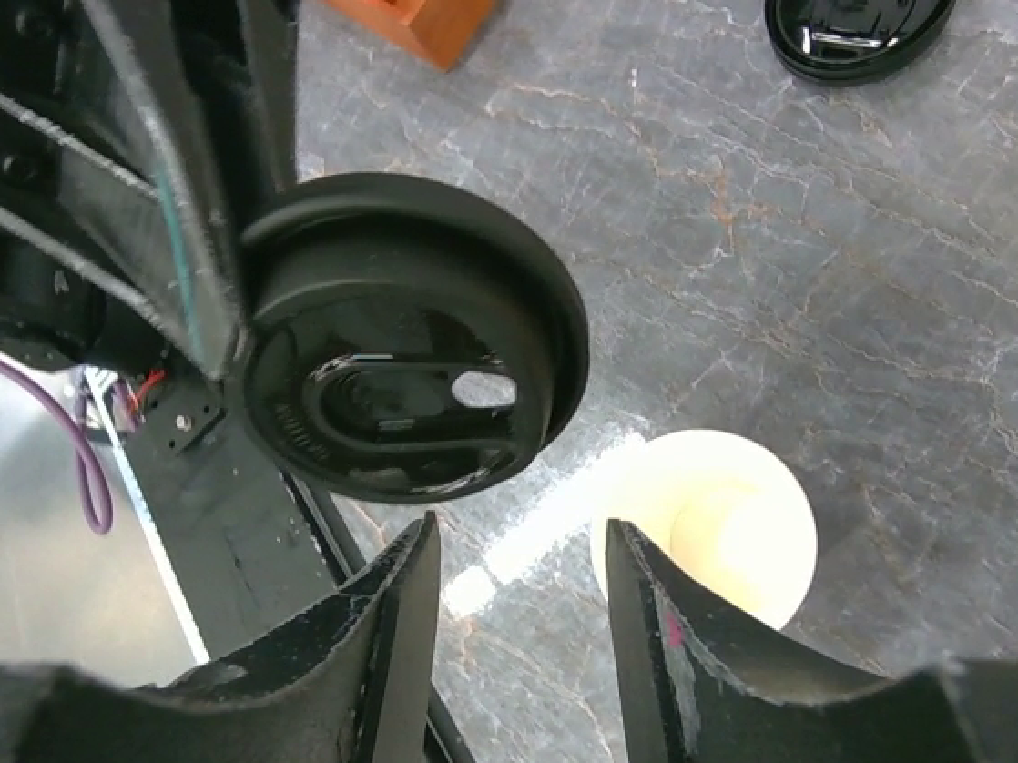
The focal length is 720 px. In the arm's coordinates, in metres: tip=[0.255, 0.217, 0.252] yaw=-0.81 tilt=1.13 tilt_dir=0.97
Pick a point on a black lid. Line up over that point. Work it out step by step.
Black lid: at (829, 40)
Spot straight below the gripper: (712, 575)
Offset right in the image ≈ 0.082 m
Offset up in the image ≈ 0.272 m
Image right, in the arm's axes = (cos(yaw), sin(yaw)) = (cos(-0.81), sin(-0.81)) = (0.689, -0.724)
Image up, in the arm's axes = (-sin(yaw), cos(yaw)) = (0.724, 0.689)
Move = offset right · image right + offset up · image up = 0.082 · (0.689, -0.724) + 0.272 · (0.724, 0.689) = (0.253, 0.128) m
New position = tip + move = (0.255, 0.217) + (0.253, 0.128) = (0.508, 0.345) m
Length of the move = √(0.253² + 0.128²) = 0.284 m
Lined up to begin with (within 0.02 m)? 0.284 ≥ 0.02, so no
